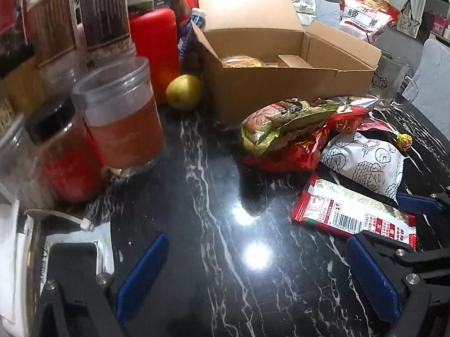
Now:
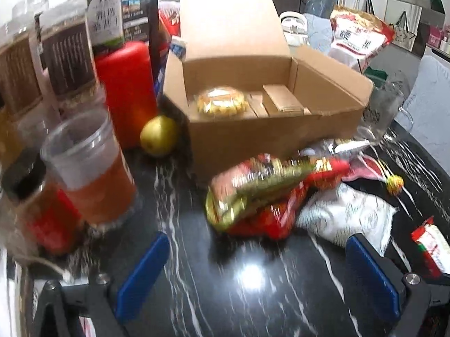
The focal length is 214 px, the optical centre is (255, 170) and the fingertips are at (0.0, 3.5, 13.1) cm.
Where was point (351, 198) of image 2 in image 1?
[366, 141]
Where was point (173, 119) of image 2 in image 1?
[197, 78]
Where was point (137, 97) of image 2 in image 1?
[163, 57]
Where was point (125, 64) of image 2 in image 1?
[154, 25]
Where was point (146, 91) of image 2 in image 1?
[171, 52]
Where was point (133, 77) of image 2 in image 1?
[161, 38]
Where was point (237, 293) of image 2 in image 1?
[269, 225]
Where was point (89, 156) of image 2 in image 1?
[123, 93]
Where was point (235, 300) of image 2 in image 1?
[267, 232]
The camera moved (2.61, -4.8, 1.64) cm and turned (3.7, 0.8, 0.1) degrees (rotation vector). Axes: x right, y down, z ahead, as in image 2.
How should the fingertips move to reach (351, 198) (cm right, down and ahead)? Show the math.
Match in image 1: (366, 141)
Lens distortion: too large to triangulate
Depth by eye: about 20.9 cm
Right of the camera: about 10.2 cm
Down from the camera: about 2.9 cm
Offset = (right, down, depth) - fingertips = (10.2, 2.9, 20.9) - (0.0, 3.5, 13.1) = (10.2, -0.6, 7.8) cm
Would closing now pinch that exact spot? no
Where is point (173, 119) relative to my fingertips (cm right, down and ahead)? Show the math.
Match in image 1: (197, 78)
Lens distortion: too large to triangulate
Depth by eye: about 28.1 cm
Right of the camera: about -11.6 cm
Down from the camera: about -7.3 cm
Offset = (right, down, depth) - fingertips = (-11.6, -7.3, 28.1) - (0.0, 3.5, 13.1) = (-11.6, -10.8, 15.0) cm
Would closing now pinch that exact spot? no
